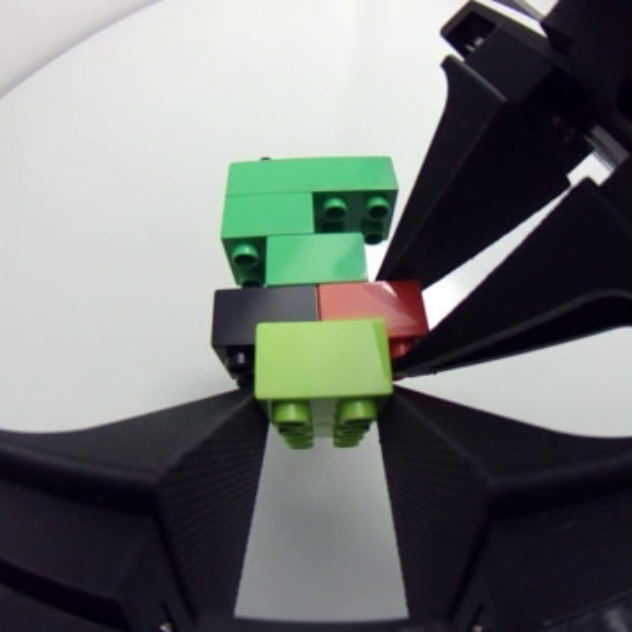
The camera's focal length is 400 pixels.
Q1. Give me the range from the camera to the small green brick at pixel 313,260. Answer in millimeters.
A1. 124 millimeters from the camera.

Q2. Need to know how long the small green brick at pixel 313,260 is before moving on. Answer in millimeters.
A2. around 31 millimeters

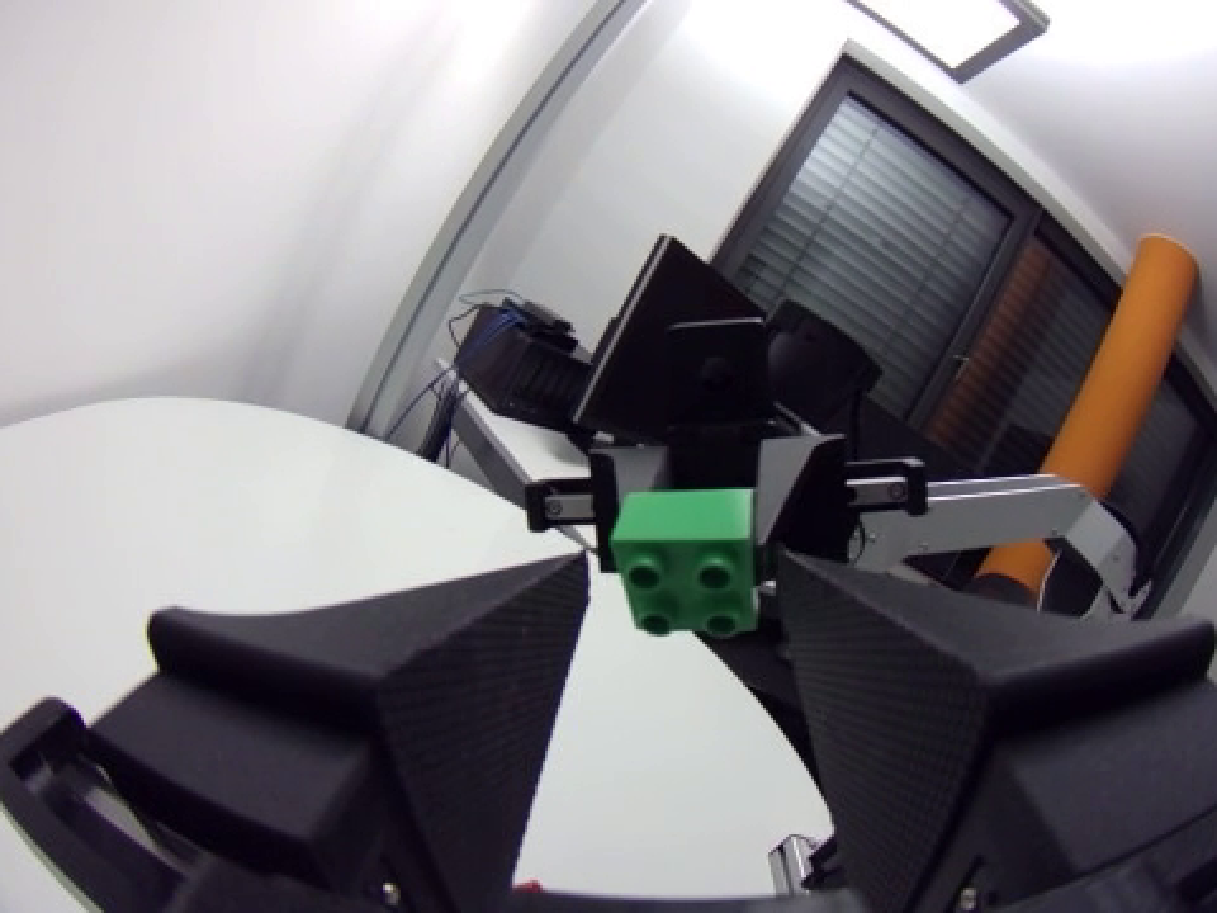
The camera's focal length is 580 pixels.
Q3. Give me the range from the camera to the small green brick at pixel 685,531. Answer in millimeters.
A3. 127 millimeters from the camera.

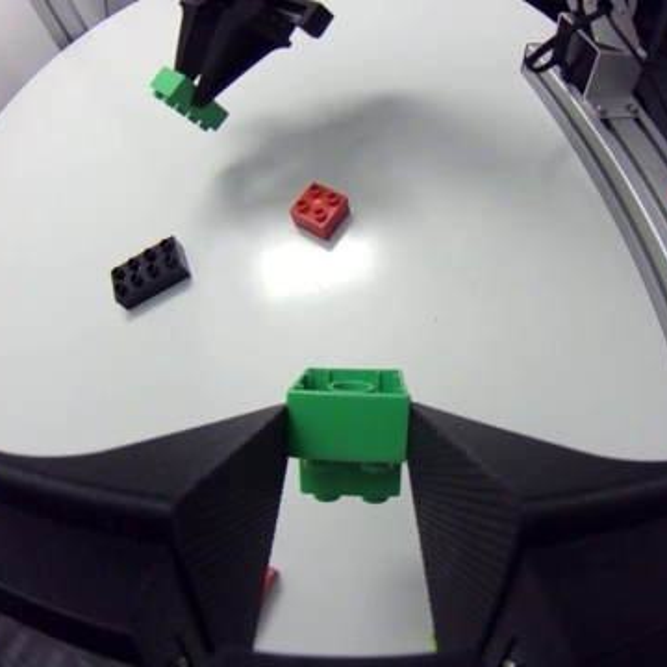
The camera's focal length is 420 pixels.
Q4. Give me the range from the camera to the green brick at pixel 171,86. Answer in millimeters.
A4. 256 millimeters from the camera.

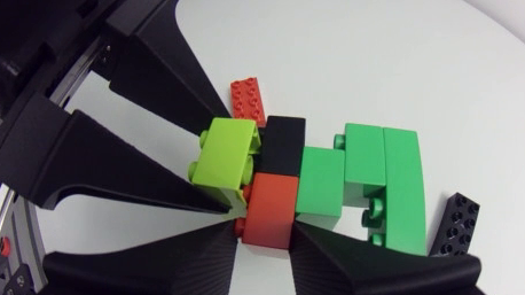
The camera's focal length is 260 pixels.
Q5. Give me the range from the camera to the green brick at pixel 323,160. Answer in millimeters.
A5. 111 millimeters from the camera.

